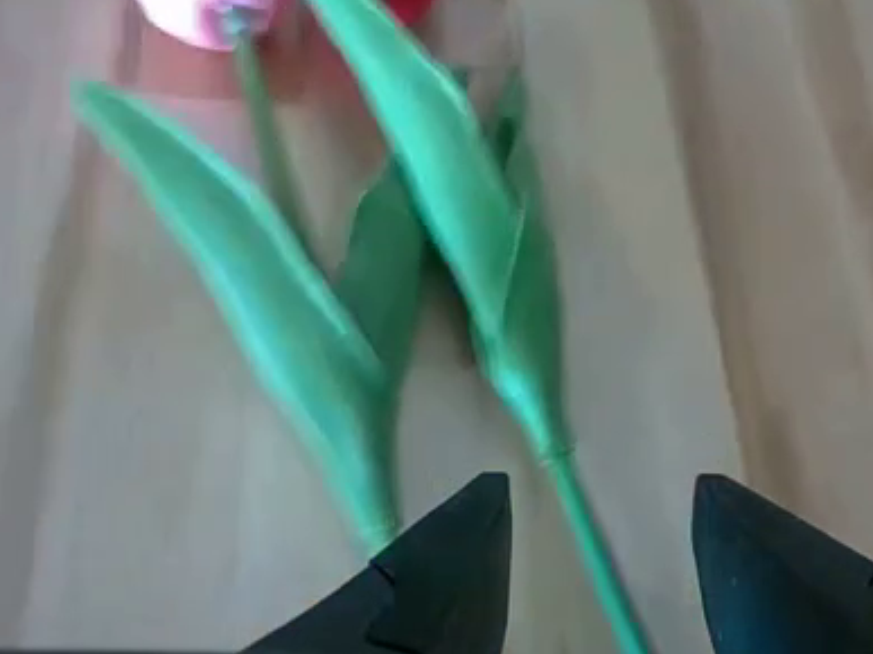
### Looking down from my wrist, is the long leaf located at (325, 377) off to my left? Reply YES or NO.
YES.

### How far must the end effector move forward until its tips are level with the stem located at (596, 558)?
1.5 centimeters.

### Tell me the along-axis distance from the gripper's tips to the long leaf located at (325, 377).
1.7 centimeters.

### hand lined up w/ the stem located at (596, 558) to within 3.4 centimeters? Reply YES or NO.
YES.

